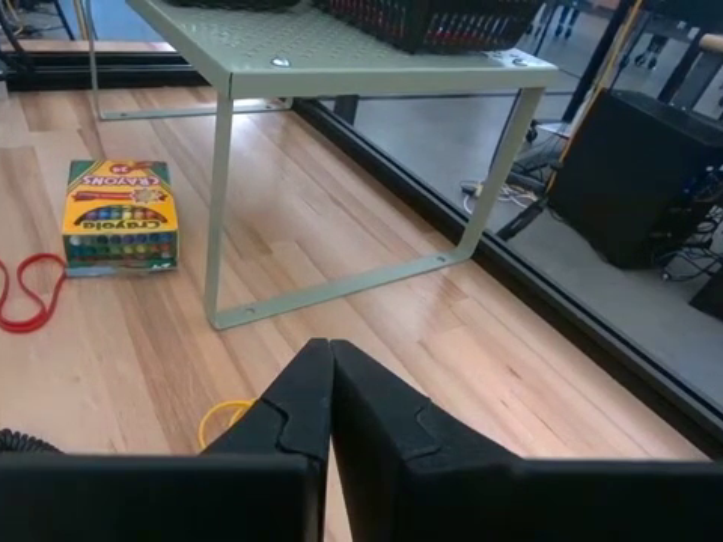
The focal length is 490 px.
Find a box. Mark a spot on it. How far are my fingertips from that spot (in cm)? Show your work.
Where the fingertips would meet: at (338, 359), depth ~ 10.9 cm
Box: at (121, 235), depth ~ 31.6 cm
Ahead = object depth - fingertip depth = 31.6 - 10.9 = 20.7 cm
Right of the fingertips ~ -12.0 cm
Down from the fingertips ~ -4.5 cm
Distance = sqrt(ahead**2 + right**2 + down**2) = sqrt(20.7**2 + (-12.0)**2 + (-4.5)**2) = 24.3 cm
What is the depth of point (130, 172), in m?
0.372
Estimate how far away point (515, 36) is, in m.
0.296
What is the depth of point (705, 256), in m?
2.063
